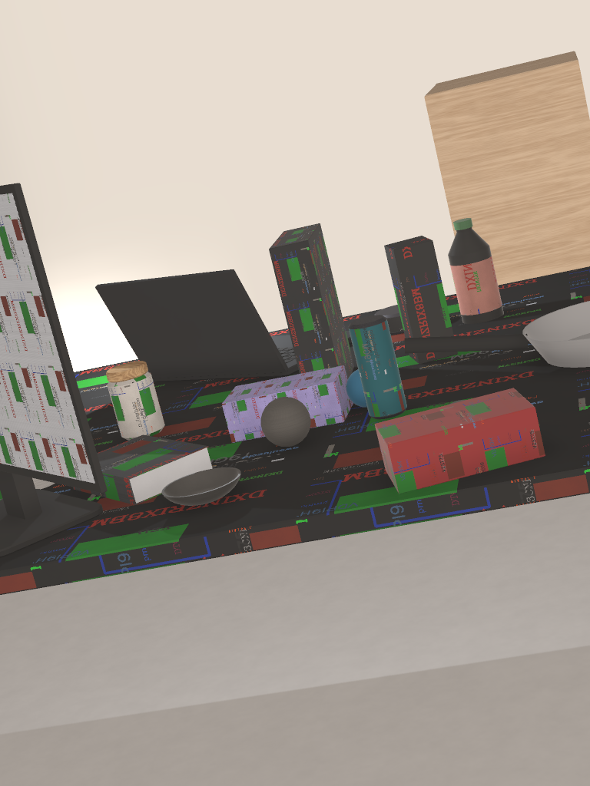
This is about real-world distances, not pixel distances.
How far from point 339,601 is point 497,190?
166.7cm

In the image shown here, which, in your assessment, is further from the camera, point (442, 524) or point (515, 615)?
point (442, 524)

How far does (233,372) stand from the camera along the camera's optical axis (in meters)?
2.485

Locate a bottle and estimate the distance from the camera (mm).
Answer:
[474, 275], 2435 mm

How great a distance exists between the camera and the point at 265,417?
197.6cm

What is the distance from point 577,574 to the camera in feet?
12.349

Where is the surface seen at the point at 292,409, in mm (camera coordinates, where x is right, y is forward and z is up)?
(-4, 1968, -22)

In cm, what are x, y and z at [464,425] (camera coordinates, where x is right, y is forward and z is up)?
(19.0, 168.0, -3.7)

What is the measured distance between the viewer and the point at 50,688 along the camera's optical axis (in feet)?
12.695

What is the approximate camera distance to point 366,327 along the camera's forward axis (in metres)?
1.984

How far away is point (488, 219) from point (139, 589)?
1697 millimetres

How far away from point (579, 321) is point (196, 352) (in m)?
0.660

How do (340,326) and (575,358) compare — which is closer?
(575,358)

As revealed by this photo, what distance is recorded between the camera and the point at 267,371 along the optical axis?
2434 mm

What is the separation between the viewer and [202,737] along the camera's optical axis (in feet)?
11.088

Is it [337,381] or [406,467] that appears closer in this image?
[406,467]

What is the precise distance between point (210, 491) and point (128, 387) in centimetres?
45.2

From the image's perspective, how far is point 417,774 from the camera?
298.1 centimetres
